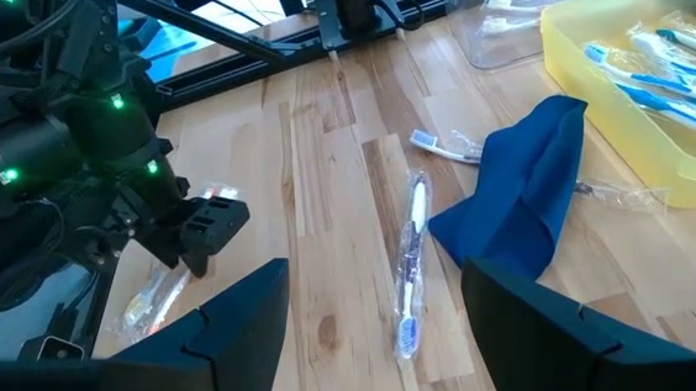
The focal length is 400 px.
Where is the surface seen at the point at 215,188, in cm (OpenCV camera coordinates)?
(-17.0, -1.0, 51.1)

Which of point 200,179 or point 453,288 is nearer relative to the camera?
point 453,288

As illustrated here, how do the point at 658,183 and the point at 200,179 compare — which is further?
the point at 200,179

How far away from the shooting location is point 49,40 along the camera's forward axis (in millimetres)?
246

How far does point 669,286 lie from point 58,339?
52.4 cm

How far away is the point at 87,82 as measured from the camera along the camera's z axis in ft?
0.897

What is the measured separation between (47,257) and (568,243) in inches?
16.05

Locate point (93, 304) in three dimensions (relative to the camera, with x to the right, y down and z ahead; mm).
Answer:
(-286, 122, 440)

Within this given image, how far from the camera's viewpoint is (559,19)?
445mm

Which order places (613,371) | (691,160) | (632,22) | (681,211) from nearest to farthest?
(613,371), (691,160), (681,211), (632,22)

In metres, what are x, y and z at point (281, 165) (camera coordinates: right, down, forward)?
(-0.082, -0.037, 0.500)

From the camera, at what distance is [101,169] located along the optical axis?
30.3cm

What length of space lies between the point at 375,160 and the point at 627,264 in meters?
0.258

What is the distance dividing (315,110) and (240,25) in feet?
1.157

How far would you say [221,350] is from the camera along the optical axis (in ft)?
0.196

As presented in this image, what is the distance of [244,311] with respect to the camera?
0.072m

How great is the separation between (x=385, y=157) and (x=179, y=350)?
16.28 inches

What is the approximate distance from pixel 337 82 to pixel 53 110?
38.6 centimetres

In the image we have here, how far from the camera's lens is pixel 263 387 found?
81 mm

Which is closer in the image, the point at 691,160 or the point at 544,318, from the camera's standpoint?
the point at 544,318

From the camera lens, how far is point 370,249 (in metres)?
0.388

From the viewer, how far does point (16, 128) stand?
9.68 inches

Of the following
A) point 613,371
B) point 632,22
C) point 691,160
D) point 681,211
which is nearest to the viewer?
point 613,371
